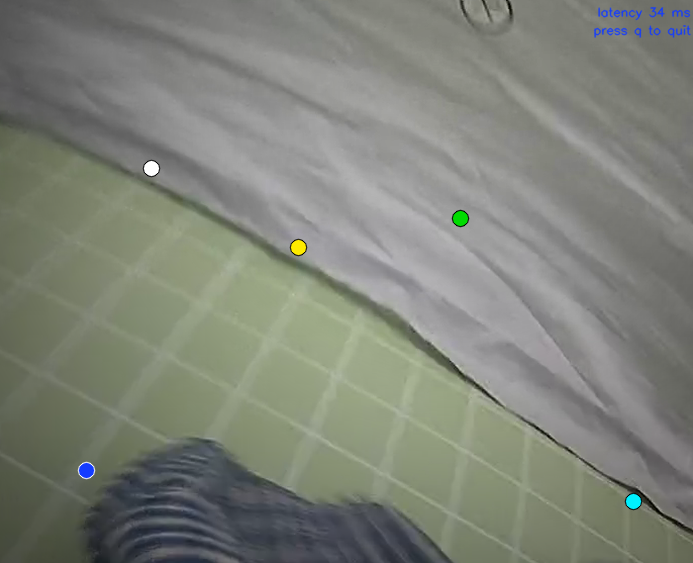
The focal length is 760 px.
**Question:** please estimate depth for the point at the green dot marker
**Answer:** 44.4 cm

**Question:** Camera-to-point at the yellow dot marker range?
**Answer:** 44.1 cm

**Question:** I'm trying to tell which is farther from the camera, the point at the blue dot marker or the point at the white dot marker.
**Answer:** The point at the white dot marker

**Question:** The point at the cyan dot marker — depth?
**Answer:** 42.5 cm

